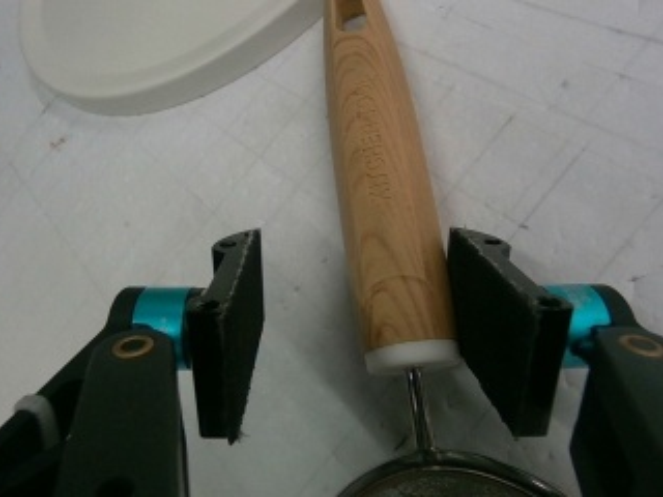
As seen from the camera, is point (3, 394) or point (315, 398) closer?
point (315, 398)

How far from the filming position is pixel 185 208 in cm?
14.8

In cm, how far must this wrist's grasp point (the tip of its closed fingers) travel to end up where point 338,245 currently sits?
1.4

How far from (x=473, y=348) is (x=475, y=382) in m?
0.02

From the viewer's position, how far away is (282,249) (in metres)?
0.13

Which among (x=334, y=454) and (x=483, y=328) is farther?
(x=334, y=454)

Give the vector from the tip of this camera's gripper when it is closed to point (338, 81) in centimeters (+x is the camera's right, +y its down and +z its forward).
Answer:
(-0.1, -5.6, 1.4)

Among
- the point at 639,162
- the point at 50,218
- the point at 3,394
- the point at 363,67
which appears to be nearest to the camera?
the point at 639,162

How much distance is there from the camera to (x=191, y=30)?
15.7 cm

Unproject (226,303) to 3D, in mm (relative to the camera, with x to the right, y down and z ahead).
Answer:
(-16, 9, 69)

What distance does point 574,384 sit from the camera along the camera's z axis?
8.4 centimetres

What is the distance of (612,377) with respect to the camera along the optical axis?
63 mm

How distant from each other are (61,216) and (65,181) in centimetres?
1.6

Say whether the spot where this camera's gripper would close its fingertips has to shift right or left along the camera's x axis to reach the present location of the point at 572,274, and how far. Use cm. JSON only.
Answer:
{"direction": "right", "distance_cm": 5.0}

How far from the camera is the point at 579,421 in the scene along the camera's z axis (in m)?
0.07

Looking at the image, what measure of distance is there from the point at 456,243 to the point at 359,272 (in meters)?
0.02

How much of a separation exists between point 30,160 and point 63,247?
58mm

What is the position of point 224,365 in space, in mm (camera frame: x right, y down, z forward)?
(-17, 18, 69)

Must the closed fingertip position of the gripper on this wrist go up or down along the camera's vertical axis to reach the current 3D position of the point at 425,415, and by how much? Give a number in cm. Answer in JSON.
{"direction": "down", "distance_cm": 2.7}

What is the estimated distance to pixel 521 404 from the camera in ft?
0.24

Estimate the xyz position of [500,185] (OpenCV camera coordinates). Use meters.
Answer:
(0.042, -0.016, 0.113)

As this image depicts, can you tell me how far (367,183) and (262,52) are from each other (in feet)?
0.24

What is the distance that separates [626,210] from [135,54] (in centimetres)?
16.6

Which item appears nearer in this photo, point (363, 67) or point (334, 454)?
point (334, 454)

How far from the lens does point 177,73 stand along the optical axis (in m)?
0.15

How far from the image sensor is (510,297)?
72 millimetres

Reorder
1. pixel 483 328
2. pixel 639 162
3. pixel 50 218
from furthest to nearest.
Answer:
pixel 50 218
pixel 639 162
pixel 483 328
